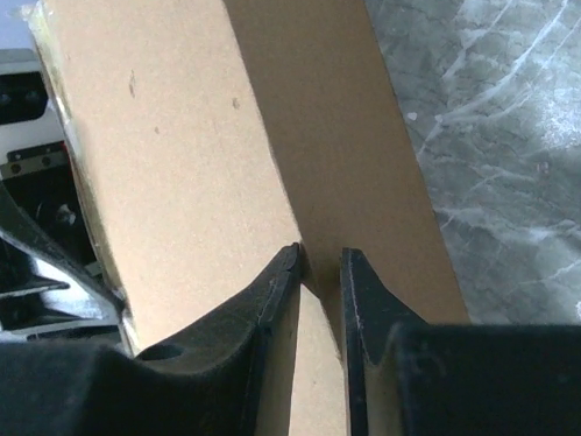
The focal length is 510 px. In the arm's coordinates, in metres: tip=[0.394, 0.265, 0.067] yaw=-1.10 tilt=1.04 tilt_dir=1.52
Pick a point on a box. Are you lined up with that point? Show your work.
Box: pixel (241, 143)
Spot straight below the gripper: (457, 211)
Offset right in the image: about -0.040 m
Offset up in the image: about 0.025 m
Image right, in the arm's axes = (cos(yaw), sin(yaw)) = (cos(-1.10), sin(-1.10)) = (0.454, -0.891)
Image up, in the arm's axes = (-sin(yaw), cos(yaw)) = (0.891, 0.454)
Move = offset right * image right + offset up * image up = -0.040 * (0.454, -0.891) + 0.025 * (0.891, 0.454) = (0.004, 0.047) m
Goal = tip + move = (0.394, 0.265) + (0.004, 0.047) = (0.398, 0.312) m
Length of the move = sqrt(0.004^2 + 0.047^2) = 0.047 m
Lined up (within 0.02 m)? 0.047 >= 0.02, so no
